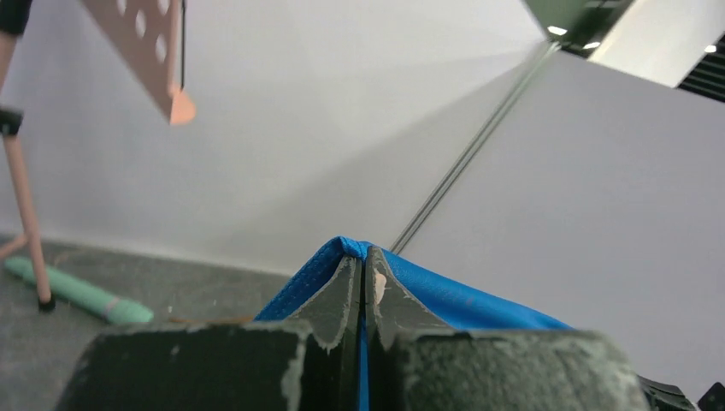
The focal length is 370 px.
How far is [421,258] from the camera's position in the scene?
1169mm

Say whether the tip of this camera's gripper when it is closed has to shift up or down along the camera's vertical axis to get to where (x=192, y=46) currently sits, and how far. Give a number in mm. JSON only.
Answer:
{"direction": "up", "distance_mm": 303}

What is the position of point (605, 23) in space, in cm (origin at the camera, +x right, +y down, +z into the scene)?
(102.6, -79.2, 158.0)

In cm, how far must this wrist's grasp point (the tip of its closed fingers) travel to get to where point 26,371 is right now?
60.7

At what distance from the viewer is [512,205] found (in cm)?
100.4

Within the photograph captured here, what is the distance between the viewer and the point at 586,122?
36.77 inches

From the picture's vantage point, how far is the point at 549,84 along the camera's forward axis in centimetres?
102.7

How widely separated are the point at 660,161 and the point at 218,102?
949mm

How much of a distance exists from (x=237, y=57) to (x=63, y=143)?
33.6 centimetres

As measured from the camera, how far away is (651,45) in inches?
70.52

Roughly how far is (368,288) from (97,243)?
84.4 centimetres

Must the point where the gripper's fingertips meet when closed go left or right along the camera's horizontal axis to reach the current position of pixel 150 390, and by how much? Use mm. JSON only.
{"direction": "left", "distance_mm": 16}

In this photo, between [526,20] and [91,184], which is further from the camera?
[526,20]

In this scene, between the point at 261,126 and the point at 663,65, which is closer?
the point at 261,126

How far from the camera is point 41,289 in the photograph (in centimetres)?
54.7

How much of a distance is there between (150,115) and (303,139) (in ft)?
1.02

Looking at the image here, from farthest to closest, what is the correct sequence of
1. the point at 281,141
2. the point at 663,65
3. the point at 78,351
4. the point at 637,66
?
the point at 663,65
the point at 637,66
the point at 281,141
the point at 78,351

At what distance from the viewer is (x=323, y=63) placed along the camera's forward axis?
78.4cm

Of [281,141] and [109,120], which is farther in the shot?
[281,141]

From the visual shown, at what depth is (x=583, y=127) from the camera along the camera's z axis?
0.94 metres

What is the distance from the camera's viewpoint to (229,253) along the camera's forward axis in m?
0.93

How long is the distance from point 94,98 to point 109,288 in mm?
336

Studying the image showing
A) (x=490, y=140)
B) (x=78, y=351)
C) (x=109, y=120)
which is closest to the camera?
(x=78, y=351)

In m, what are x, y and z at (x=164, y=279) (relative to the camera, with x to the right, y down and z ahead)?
(-0.424, 0.151, 0.763)

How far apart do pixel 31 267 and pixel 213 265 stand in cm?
34.3

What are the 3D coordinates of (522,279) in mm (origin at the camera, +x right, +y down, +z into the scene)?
(392, 184, 935)

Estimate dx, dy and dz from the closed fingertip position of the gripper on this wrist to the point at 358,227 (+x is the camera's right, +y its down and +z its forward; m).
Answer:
(-0.027, 0.042, 0.958)
